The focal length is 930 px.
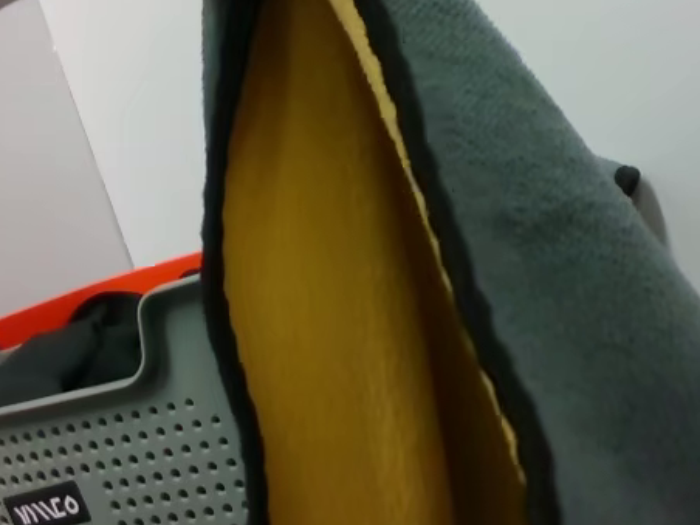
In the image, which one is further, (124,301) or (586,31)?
(124,301)

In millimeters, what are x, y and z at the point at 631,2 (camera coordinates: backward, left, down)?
(-499, -152, -141)

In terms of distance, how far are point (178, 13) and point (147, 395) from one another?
16.11 inches

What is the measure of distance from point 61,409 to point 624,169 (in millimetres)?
324

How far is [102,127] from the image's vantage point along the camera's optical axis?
0.873 meters

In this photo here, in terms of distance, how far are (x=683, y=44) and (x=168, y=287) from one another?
0.962 feet

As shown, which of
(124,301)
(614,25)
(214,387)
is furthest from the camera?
(124,301)

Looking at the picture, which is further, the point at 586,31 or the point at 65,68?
the point at 65,68

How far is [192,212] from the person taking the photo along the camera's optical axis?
0.820 metres

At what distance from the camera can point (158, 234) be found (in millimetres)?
862

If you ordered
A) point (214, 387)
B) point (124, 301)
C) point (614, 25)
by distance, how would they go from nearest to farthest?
point (214, 387)
point (614, 25)
point (124, 301)

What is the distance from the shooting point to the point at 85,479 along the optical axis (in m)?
0.479

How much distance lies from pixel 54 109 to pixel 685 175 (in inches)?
23.25

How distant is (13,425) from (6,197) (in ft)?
1.270

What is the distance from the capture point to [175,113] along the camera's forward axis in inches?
31.33

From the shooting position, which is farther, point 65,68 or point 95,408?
point 65,68

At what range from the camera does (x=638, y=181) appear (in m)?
0.525

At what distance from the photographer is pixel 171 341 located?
1.407 feet

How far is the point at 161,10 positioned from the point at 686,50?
0.444m

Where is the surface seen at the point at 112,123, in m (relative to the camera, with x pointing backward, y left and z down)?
(-0.862, 0.213, -0.126)

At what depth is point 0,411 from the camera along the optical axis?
49.1 cm

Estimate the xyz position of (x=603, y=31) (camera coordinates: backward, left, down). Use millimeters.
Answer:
(-515, -141, -129)

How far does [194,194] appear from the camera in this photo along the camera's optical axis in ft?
2.660
